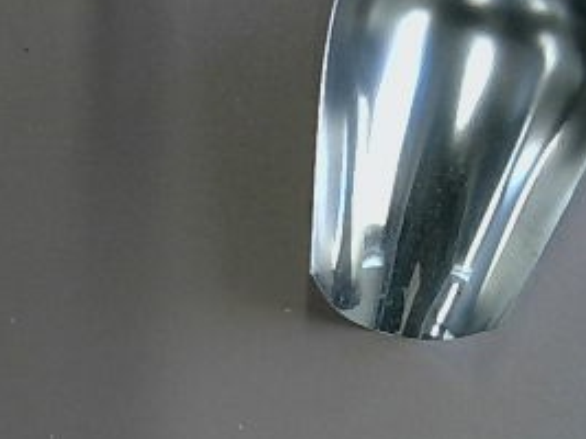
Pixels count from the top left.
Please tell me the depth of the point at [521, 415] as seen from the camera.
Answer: 35.6 cm.
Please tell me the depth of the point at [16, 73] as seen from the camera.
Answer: 36.6 cm.
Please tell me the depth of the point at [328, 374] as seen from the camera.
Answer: 35.7 cm.
